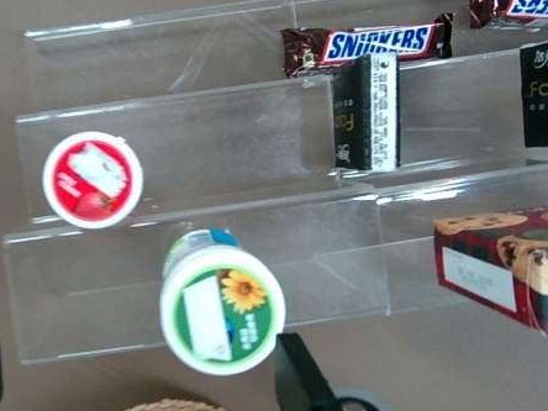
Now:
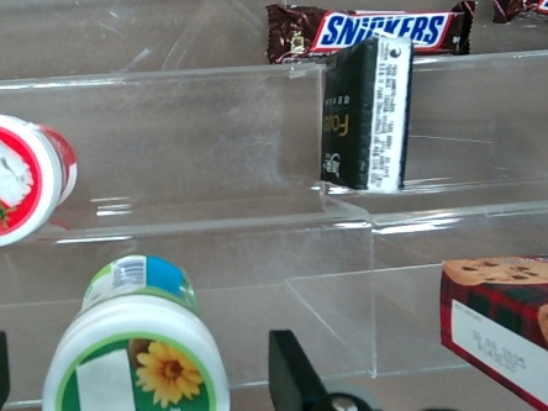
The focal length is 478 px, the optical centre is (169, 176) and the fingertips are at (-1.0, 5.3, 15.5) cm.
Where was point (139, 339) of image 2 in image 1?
[223, 269]
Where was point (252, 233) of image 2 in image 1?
[286, 208]
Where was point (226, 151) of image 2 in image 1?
[258, 149]
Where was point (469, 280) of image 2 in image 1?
[452, 230]
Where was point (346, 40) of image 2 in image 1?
[348, 53]
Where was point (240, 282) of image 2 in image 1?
[279, 245]
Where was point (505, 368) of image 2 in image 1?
[480, 289]
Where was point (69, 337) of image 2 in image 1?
[176, 272]
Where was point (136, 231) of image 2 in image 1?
[199, 212]
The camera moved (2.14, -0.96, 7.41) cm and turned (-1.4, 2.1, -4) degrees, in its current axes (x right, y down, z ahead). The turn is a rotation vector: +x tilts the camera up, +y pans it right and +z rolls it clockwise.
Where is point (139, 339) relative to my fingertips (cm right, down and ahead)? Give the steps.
In image 1: (223, 269)
Lens distortion: small
Corrected for the turn = (223, 269) rotated by (1.4, -2.1, 4) degrees = (199, 260)
Disparity in y = 260 - 339 = -79 px
Pixels from centre = 260 - 176 = 84 px
Depth = (focal length · move down - pixels from centre · move ahead) / disparity = (478 · (-0.96) - 84 · 7.41) / (-79) = (-458.88 - 622.44) / (-79) = -1081.32 / (-79) = 13.7 cm
Right of the camera = (x - centre x) · depth / focal length = (139 - 169) · 13.7 / 478 = -0.9 cm
Down from the camera = (y - centre y) · depth / focal length = (339 - 176) · 13.7 / 478 = 4.7 cm
From the fingertips = (right, down, depth) - fingertips = (-0.9, 4.7, 13.7) - (-1.0, 5.3, 15.5) = (0.1, -0.6, -1.8) cm
Would closing now pinch that exact spot? yes
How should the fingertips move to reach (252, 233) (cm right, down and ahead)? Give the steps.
In image 1: (286, 208)
Lens distortion: small
Corrected for the turn = (286, 208) rotated by (1.4, -2.1, 4) degrees = (265, 203)
Disparity in y = 203 - 233 = -30 px
Pixels from centre = 203 - 176 = 27 px
Depth = (focal length · move down - pixels from centre · move ahead) / disparity = (478 · (-0.96) - 27 · 7.41) / (-30) = (-458.88 - 200.07) / (-30) = -658.95 / (-30) = 22.0 cm
Right of the camera = (x - centre x) · depth / focal length = (252 - 169) · 22.0 / 478 = 3.8 cm
Down from the camera = (y - centre y) · depth / focal length = (233 - 176) · 22.0 / 478 = 2.6 cm
From the fingertips = (right, down, depth) - fingertips = (3.8, 2.6, 22.0) - (-1.0, 5.3, 15.5) = (4.8, -2.7, 6.5) cm
Would closing now pinch that exact spot? no
